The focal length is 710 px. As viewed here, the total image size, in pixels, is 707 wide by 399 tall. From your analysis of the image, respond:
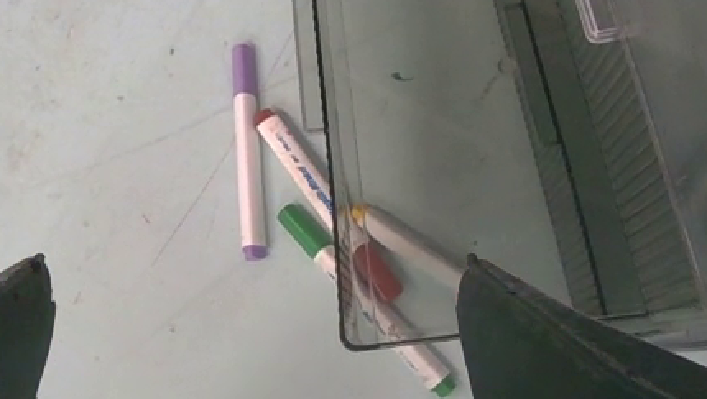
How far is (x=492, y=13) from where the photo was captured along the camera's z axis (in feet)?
1.297

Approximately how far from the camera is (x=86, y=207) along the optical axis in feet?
1.276

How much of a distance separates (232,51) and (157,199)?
96 mm

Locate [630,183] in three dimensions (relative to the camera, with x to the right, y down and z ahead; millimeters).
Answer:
(86, -5, 236)

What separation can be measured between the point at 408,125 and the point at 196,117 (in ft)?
0.389

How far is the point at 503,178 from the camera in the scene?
374mm

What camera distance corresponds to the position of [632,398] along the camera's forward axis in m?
0.086

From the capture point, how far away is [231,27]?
408 mm

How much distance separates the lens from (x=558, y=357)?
0.342 ft

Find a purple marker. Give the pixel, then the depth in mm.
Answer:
[247,151], 380 mm

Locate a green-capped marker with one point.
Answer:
[347, 275]

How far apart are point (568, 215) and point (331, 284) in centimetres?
11.9

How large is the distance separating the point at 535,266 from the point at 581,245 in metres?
0.042

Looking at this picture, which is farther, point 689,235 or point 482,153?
point 482,153

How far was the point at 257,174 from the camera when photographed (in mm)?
379

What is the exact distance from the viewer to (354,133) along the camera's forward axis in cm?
38.3

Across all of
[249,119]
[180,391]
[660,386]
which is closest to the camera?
[660,386]

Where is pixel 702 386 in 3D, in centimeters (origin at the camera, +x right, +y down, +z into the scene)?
(4.0, 2.2, 8.8)

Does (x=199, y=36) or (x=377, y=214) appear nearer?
(x=377, y=214)
